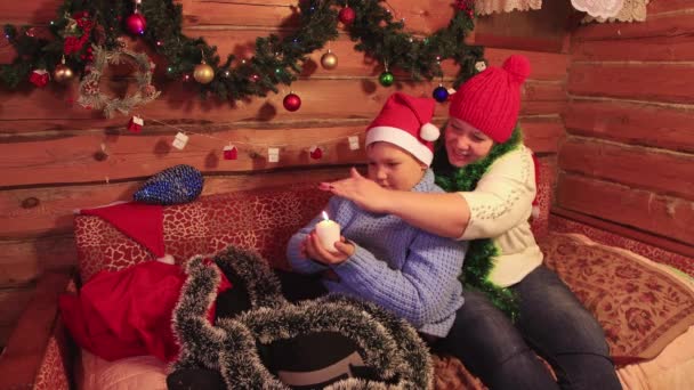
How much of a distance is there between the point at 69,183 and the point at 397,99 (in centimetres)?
131

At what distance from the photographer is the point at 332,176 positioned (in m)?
2.47

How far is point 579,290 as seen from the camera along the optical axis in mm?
2053

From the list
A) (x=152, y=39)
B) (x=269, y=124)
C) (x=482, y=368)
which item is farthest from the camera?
(x=269, y=124)

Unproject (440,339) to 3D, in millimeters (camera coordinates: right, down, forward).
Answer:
(304, 473, 1654)

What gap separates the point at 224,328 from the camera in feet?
4.52

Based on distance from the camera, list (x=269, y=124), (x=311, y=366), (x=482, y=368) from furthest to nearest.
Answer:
(x=269, y=124) → (x=482, y=368) → (x=311, y=366)

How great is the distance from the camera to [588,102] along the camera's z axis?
299cm

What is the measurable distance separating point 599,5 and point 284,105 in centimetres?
139

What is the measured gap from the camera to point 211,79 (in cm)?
192

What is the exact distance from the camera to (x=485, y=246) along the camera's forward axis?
171 cm

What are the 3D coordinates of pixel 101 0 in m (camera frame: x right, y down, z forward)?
(-0.84, -0.66, 1.73)

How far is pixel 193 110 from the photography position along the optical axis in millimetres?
2078

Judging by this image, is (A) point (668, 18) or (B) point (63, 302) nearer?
(B) point (63, 302)

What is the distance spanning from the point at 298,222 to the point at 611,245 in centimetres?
167

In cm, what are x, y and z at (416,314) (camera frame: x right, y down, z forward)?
(20, 34, 145)

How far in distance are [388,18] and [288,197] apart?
918 millimetres

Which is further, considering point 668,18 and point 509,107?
point 668,18

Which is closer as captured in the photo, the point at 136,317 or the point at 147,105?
the point at 136,317

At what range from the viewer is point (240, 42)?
2.09m

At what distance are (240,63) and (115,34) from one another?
490 mm

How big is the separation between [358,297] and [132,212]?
932 mm

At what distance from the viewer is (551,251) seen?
2.32 m
